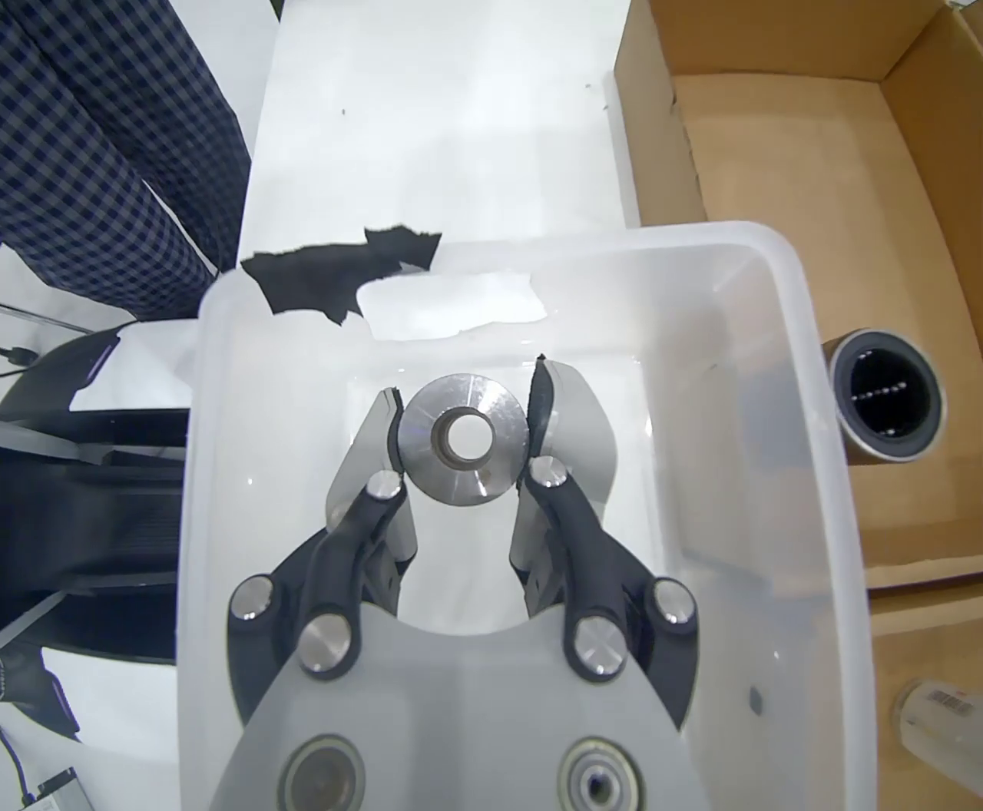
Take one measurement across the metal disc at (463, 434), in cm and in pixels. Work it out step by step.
True size ~ 3.9 cm
Edge pixels: (463, 373), (463, 507)
Size in the image = 507 - 373 = 134 px
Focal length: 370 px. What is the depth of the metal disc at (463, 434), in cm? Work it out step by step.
Distance from the camera = focal length * true size / size in the image = 370 * 3.9 / 134 = 10.8 cm
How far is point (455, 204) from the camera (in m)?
0.23
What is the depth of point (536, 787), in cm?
4.3
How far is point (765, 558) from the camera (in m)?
0.12
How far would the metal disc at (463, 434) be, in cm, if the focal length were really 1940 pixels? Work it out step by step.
Distance from the camera = focal length * true size / size in the image = 1940 * 3.9 / 134 = 56.5 cm
